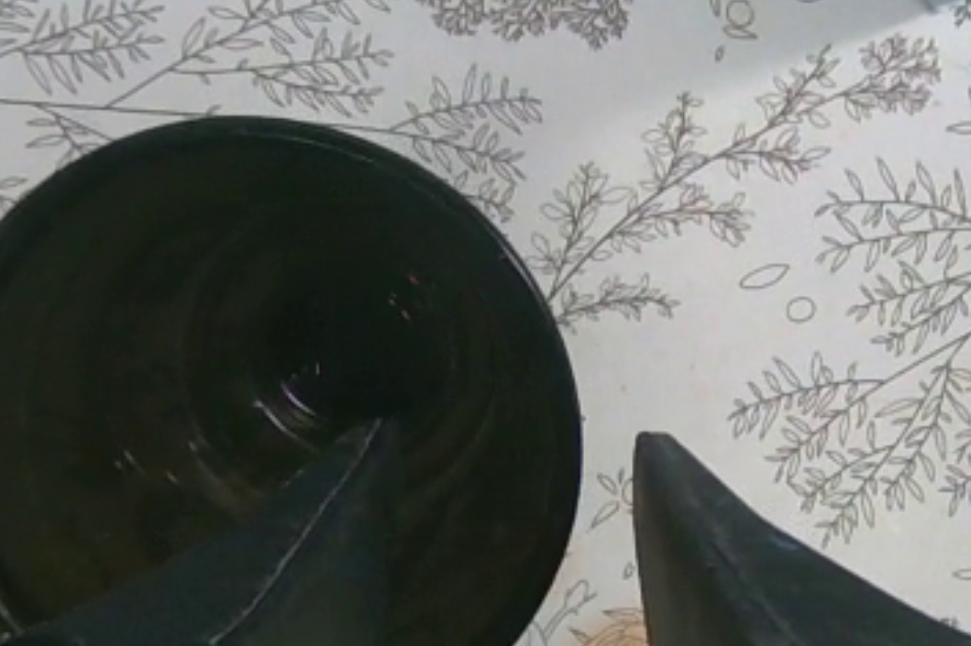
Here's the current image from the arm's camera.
would 70 millimeters of forward travel leave the gripper short of the dark brown lidless cup at column 224, row 292
no
What lateral offset do the fingertips have to make up to be aligned with the dark brown lidless cup at column 224, row 292? Give it in mm.
left 50 millimeters
